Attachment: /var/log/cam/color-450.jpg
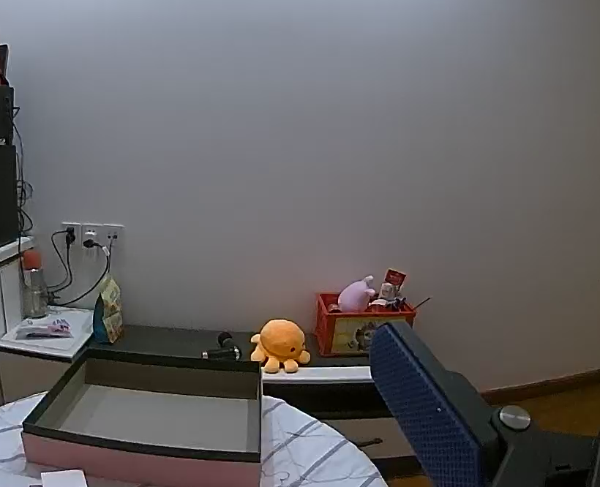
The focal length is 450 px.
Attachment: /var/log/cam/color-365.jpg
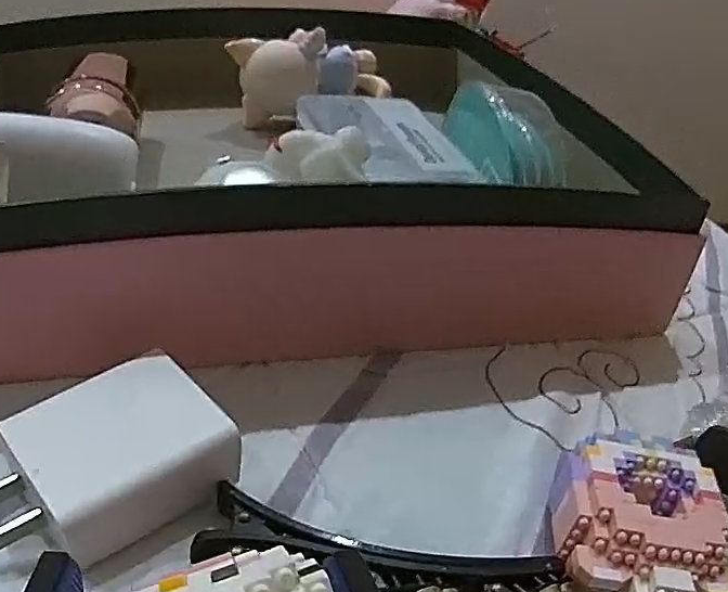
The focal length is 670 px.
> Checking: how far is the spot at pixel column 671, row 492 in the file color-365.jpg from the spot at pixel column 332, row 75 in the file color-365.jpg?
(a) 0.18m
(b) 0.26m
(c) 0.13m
b
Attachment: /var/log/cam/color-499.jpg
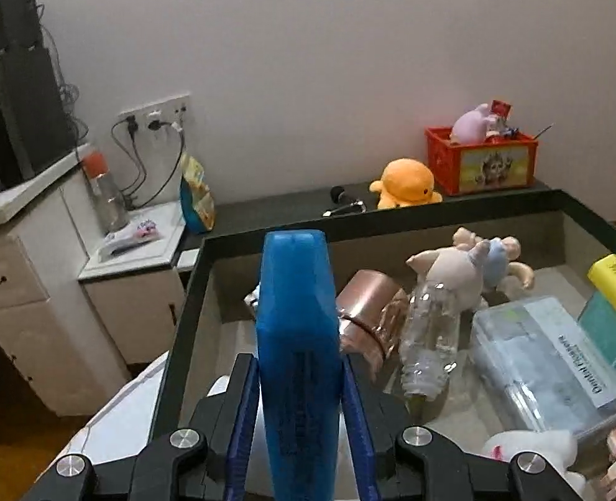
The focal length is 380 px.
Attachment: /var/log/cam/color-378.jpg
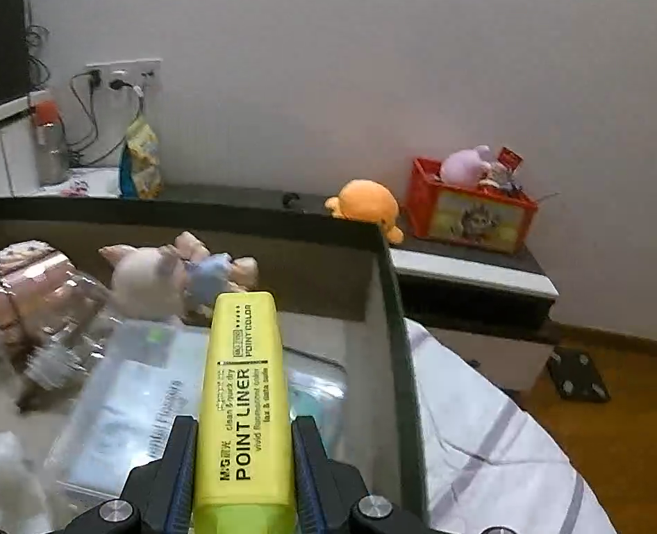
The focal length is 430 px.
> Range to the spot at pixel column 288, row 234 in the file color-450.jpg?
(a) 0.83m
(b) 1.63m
b
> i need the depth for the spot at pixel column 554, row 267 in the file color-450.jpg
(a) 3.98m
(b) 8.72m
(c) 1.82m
c
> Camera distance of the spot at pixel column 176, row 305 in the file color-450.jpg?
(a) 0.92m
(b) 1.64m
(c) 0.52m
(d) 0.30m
b
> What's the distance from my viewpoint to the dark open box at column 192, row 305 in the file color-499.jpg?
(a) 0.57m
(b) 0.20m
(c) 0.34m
b
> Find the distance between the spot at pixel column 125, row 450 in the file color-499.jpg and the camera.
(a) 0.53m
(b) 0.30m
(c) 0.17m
c
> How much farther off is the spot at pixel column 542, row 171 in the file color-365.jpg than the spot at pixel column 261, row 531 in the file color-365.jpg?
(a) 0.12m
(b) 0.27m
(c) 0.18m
a
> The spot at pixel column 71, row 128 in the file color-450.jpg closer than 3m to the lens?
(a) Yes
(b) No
a
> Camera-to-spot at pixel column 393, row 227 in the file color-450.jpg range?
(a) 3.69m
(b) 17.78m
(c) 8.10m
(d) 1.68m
d
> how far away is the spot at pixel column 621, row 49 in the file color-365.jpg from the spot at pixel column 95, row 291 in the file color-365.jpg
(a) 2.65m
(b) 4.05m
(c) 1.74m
c
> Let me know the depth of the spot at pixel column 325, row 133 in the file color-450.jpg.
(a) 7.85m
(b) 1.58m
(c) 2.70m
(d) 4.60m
b
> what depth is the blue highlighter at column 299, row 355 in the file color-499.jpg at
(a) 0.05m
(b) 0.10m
b
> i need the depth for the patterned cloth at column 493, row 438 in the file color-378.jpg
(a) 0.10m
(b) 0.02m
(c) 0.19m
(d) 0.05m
c
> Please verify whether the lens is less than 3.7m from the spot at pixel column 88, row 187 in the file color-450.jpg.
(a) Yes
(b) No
a
